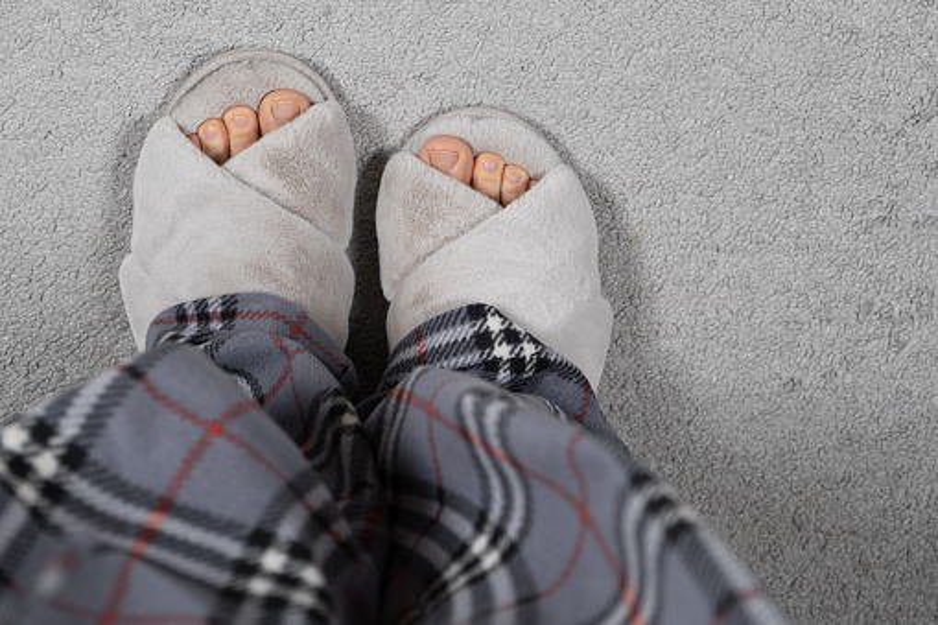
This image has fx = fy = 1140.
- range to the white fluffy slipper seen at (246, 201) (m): 0.575
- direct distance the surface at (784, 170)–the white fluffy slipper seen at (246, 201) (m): 0.289
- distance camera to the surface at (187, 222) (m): 0.573
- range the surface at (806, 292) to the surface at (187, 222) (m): 0.332
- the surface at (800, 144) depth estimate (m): 0.619
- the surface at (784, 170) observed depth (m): 0.619
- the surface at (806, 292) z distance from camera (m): 0.622
